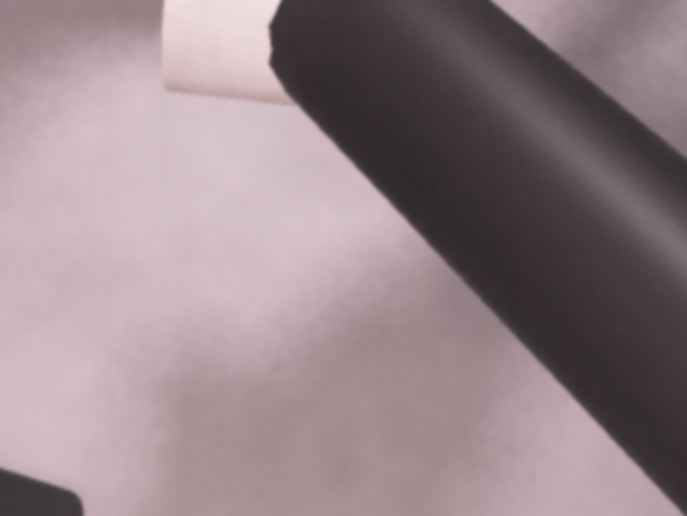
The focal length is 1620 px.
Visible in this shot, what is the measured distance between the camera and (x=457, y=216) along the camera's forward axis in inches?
18.73

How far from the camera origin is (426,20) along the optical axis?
51.1 centimetres

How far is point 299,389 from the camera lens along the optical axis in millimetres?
759

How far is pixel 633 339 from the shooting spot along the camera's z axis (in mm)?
422
